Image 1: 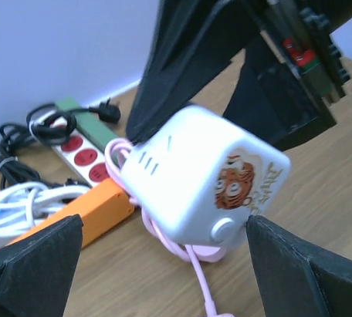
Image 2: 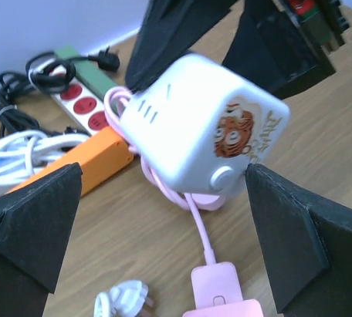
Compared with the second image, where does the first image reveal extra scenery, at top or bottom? top
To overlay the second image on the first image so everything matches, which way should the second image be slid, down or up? down
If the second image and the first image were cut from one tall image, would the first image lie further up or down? up
